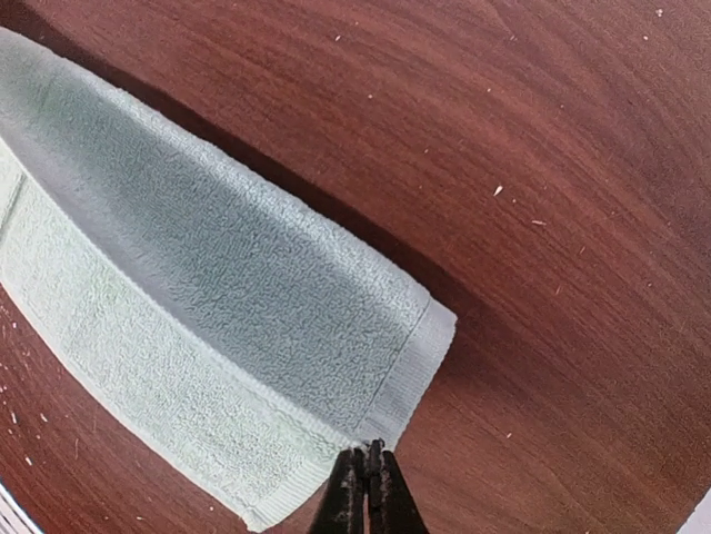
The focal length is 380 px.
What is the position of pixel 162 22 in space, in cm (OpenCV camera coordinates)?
(-11.7, -14.3, 16.9)

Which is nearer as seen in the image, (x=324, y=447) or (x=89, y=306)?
(x=324, y=447)

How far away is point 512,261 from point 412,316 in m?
0.05

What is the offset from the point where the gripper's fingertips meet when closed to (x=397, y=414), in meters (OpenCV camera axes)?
(0.012, 0.001, 0.041)

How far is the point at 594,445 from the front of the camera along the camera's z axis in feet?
0.50

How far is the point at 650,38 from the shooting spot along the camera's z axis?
15.4cm

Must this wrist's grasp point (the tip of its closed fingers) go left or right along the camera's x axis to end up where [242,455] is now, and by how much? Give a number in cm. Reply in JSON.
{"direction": "left", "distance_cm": 5.8}

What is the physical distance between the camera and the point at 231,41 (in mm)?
166

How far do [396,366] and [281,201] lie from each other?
8.3 centimetres

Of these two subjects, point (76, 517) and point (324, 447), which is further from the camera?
point (76, 517)

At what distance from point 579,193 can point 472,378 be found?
0.10m

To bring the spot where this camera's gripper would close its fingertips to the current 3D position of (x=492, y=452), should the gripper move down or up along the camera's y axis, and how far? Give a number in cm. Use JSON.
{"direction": "down", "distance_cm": 3.4}

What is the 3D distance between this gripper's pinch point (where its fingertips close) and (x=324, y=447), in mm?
54

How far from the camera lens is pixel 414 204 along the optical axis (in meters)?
0.16

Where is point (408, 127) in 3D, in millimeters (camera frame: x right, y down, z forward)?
(21, -62, 161)

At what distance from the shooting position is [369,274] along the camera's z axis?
5.98 inches

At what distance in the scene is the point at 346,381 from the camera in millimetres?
139

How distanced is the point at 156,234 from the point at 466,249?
0.14 m

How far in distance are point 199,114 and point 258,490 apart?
189mm

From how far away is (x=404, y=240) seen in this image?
16.0 centimetres

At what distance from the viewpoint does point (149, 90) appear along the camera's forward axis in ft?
0.55

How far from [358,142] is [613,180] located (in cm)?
12.7

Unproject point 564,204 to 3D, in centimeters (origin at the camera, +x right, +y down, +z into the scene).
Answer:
(9.5, -2.8, 15.6)

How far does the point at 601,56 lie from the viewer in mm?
156
